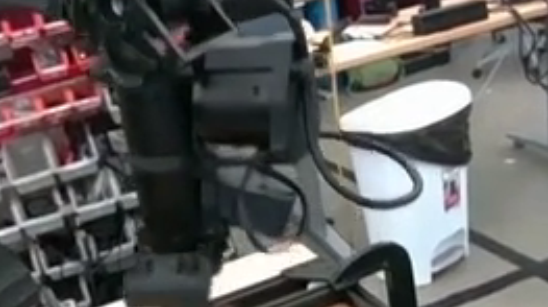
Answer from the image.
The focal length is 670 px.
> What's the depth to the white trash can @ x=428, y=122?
2.102 m.
